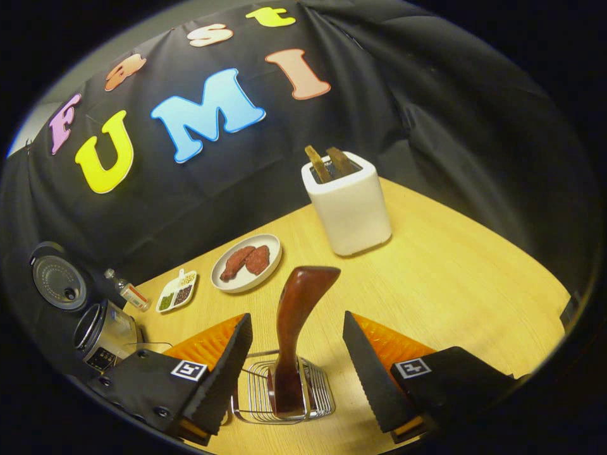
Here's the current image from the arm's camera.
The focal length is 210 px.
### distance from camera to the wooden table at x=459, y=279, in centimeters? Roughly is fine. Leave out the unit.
22

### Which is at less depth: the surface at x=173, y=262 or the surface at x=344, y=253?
surface at x=344, y=253

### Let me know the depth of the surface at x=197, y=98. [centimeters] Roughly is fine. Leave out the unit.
51

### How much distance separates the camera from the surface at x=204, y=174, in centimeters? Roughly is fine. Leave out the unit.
63

